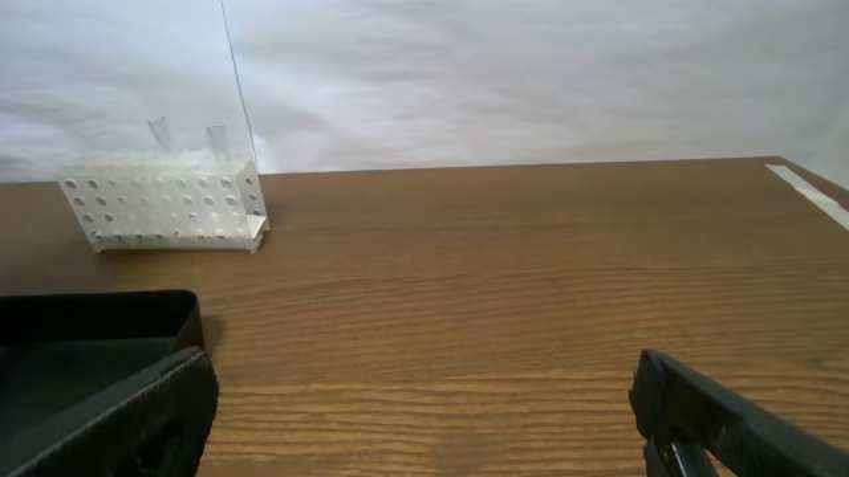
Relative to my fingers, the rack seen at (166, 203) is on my left.
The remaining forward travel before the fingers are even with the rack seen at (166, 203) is 296 millimetres.
